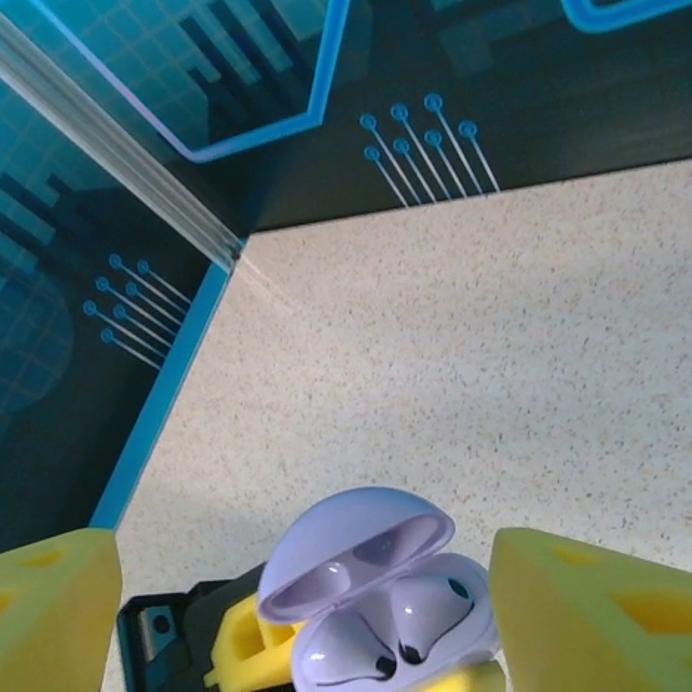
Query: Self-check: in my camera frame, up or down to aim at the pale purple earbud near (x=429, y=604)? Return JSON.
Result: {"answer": "down"}
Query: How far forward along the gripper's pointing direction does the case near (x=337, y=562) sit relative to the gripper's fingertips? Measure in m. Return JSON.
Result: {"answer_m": 0.024}
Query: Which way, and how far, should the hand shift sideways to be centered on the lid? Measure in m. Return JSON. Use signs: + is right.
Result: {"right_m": 0.013}
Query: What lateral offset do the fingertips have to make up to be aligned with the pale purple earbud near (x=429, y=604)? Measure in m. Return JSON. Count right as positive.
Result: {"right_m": 0.026}
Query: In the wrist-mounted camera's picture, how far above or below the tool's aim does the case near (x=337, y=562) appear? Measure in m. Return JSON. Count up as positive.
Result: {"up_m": -0.027}
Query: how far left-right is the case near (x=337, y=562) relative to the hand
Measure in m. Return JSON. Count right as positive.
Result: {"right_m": 0.008}
